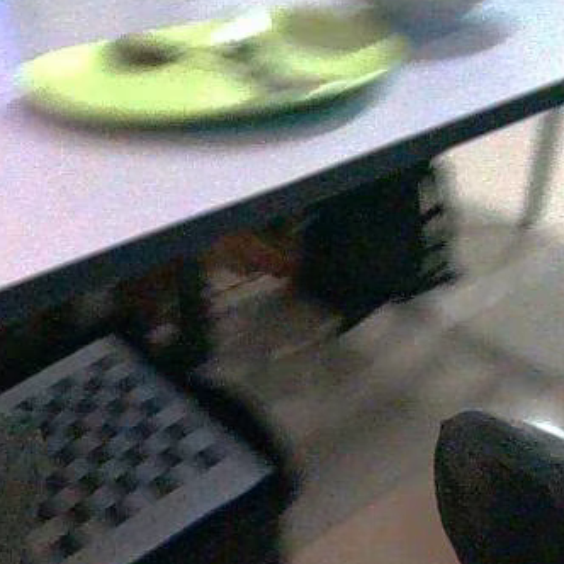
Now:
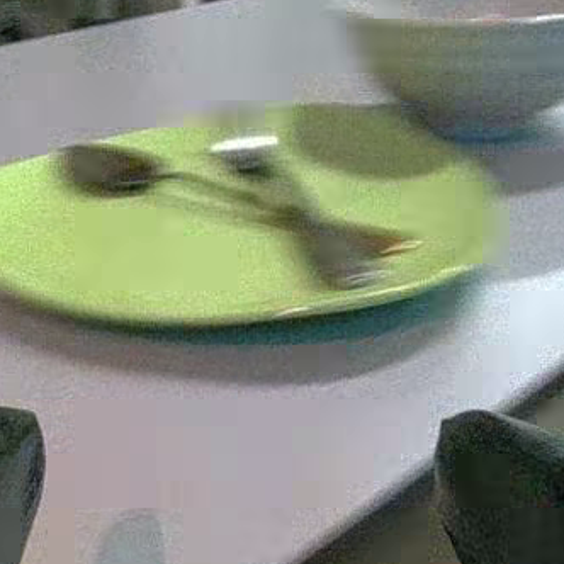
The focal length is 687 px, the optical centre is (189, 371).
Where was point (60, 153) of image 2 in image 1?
[110, 40]
